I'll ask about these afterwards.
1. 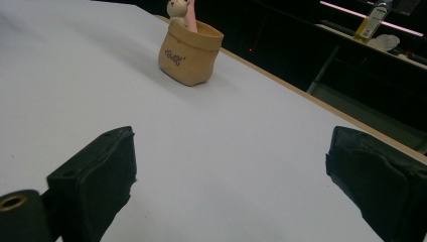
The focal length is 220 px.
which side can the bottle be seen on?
right
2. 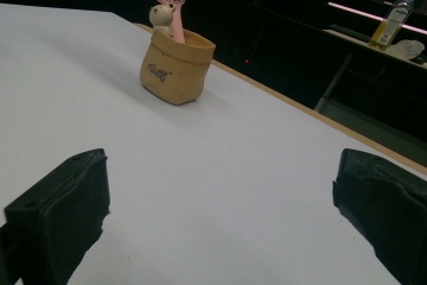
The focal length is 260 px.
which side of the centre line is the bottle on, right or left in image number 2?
right
